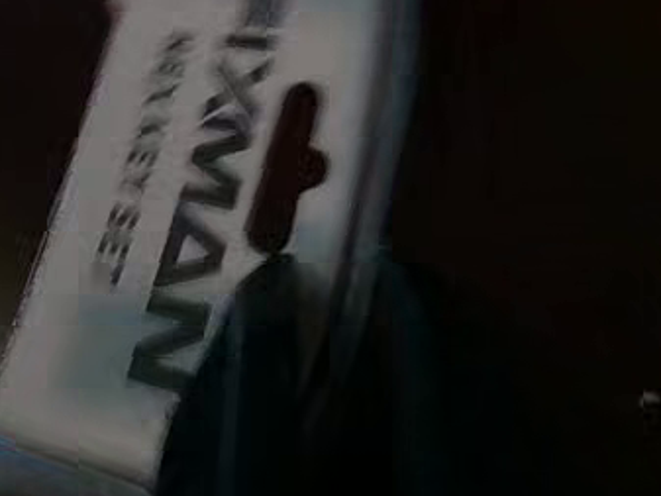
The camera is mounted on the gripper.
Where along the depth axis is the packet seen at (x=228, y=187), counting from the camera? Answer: Close to 12.0 centimetres.
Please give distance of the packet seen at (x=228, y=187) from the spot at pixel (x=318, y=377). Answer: My estimate is 3.5 centimetres.
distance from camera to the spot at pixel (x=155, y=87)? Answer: 12.4 centimetres.
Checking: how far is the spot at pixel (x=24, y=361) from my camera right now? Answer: That's 11.5 centimetres.
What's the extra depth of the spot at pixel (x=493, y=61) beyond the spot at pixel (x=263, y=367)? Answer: About 4.7 centimetres.
